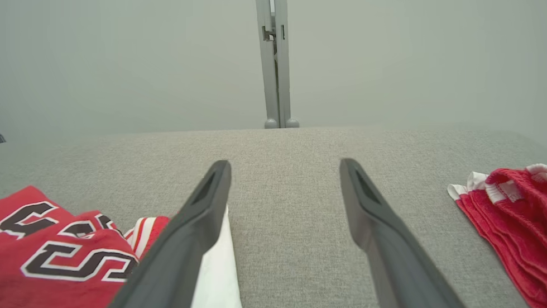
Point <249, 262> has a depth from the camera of 10 inches.
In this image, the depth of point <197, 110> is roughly 33 inches.
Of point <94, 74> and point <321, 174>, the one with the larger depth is point <94, 74>.
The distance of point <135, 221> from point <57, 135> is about 35 inches.
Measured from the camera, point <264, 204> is 12 inches away.
